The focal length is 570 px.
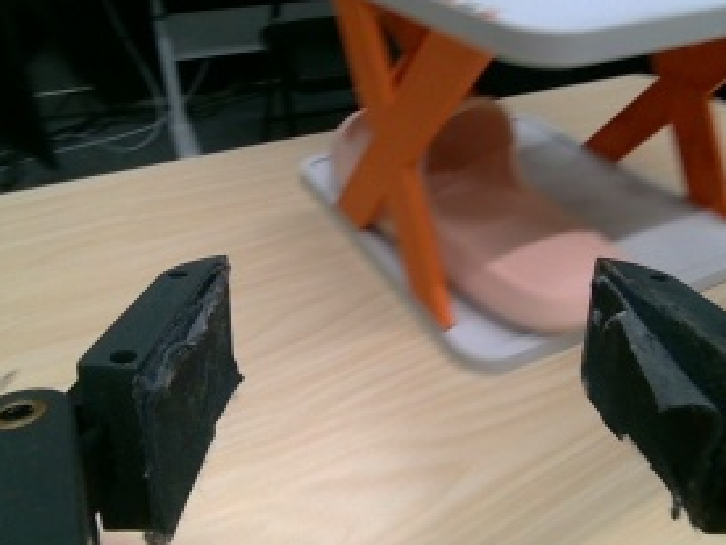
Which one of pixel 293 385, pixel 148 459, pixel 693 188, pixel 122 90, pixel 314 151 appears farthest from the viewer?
pixel 122 90

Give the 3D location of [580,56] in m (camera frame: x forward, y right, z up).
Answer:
(0.203, 0.078, 0.077)

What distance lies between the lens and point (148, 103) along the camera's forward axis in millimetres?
2121

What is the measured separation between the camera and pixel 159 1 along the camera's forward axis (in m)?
1.79

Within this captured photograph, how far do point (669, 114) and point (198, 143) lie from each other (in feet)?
5.84

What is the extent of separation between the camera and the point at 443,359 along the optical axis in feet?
1.02

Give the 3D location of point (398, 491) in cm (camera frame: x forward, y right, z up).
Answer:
(24.9, 1.5, -9.5)

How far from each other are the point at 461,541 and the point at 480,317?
0.12 metres

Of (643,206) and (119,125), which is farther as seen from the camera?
(119,125)

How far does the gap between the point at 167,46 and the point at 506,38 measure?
75.33 inches

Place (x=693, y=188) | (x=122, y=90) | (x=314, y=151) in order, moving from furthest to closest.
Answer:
(x=122, y=90), (x=314, y=151), (x=693, y=188)

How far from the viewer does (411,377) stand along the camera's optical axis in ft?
0.99

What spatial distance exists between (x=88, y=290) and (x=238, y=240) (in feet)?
0.33

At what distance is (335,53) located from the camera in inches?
55.28

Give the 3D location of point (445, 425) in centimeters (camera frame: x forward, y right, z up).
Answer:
(27.7, 4.0, -7.4)

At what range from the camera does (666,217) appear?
15.98 inches

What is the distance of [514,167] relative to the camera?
380 millimetres

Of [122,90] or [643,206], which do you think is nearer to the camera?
[643,206]

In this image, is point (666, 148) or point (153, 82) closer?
point (666, 148)

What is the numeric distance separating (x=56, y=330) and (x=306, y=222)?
0.18 m

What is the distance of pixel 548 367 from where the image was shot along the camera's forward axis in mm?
306

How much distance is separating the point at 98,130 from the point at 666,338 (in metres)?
2.35

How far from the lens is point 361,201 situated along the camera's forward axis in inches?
14.52
